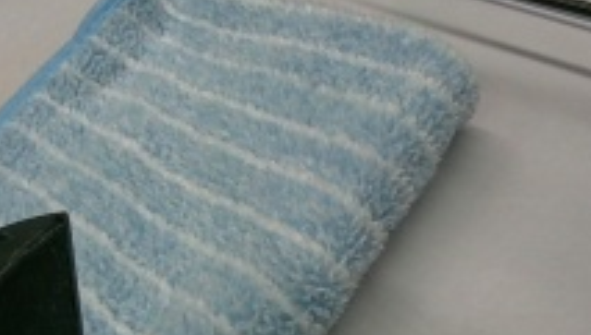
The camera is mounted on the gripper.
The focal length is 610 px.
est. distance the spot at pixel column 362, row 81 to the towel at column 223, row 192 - 0.048 m
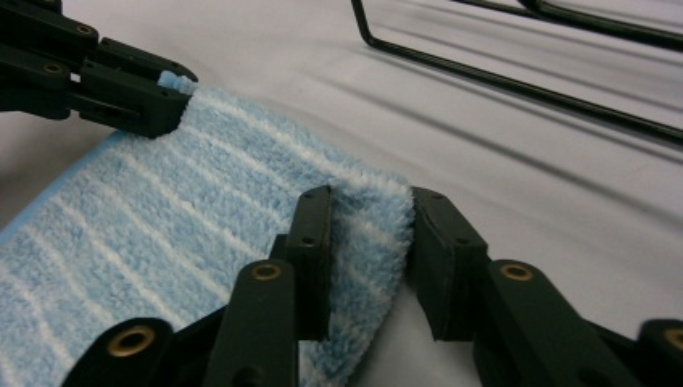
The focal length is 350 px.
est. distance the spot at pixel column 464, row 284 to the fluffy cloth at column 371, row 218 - 0.031 m
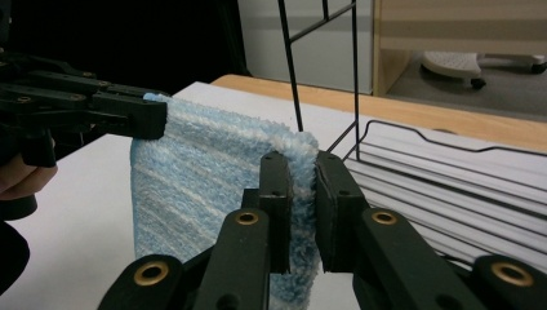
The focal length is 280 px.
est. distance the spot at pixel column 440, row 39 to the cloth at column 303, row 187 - 1.476 m
